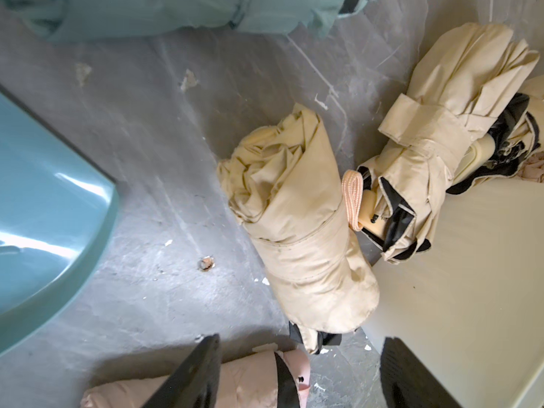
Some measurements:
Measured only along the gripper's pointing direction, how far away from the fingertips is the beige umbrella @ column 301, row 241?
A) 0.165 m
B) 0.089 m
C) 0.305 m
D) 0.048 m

D

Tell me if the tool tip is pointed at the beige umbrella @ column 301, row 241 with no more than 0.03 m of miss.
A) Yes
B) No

A

